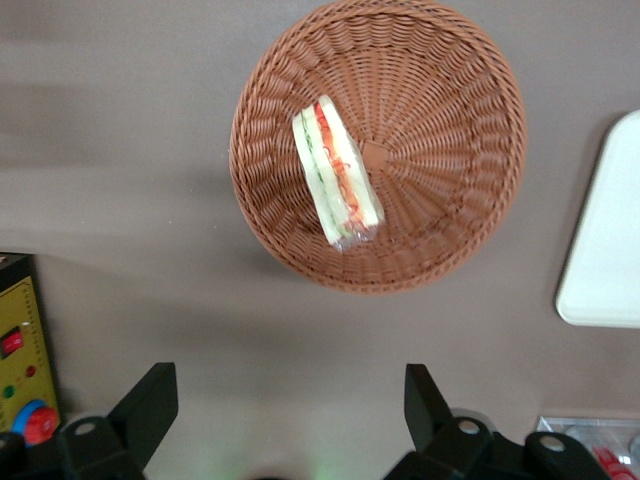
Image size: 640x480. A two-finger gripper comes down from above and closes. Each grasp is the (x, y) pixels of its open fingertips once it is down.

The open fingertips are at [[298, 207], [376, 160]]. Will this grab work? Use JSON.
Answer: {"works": true}

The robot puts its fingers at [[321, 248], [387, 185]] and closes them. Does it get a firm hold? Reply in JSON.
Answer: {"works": true}

